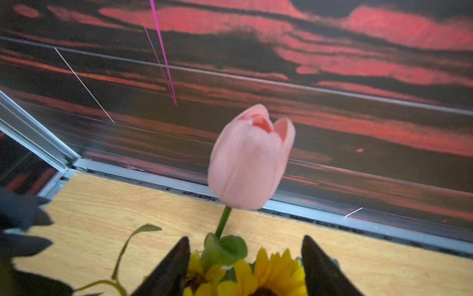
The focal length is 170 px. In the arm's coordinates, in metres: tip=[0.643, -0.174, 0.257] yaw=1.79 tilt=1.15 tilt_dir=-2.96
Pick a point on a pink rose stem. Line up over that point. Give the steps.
Pink rose stem: pixel (155, 15)
Spot straight below the gripper: (231, 275)
Gap right in the picture ~ -0.076 m
Gap up in the picture ~ 0.144 m
Picture right, in the arm's axes = (cos(yaw), sin(yaw)) = (cos(1.79), sin(1.79)) = (-0.217, 0.976)
Picture up, in the arm's axes = (-sin(yaw), cos(yaw)) = (-0.976, -0.217)
Move = gap right * picture right + gap up * picture up = -0.076 * (-0.217, 0.976) + 0.144 * (-0.976, -0.217) = (-0.124, -0.105) m
Goal = tip + move = (0.643, -0.174) + (-0.124, -0.105) = (0.519, -0.279) m
Length of the move = sqrt((-0.124)**2 + (-0.105)**2) = 0.162 m
Already lined up (within 0.02 m)? 0.162 >= 0.02, so no
